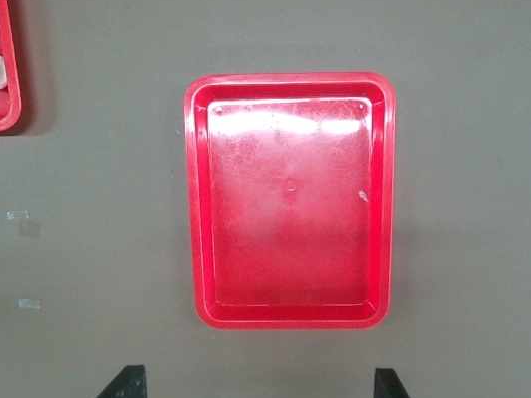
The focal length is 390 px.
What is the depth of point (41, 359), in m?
0.589
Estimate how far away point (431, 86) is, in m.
0.502
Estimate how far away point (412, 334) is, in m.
0.563
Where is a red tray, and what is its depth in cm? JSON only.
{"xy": [291, 153], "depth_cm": 52.2}
